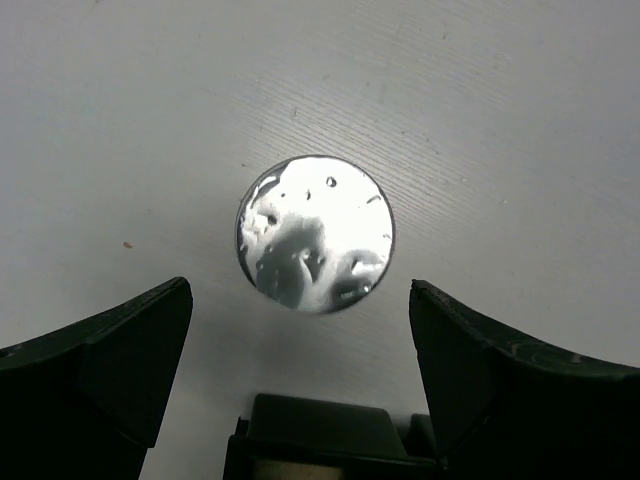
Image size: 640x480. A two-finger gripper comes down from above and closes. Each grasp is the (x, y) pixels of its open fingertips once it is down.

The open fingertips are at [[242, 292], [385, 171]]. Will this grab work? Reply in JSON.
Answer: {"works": true}

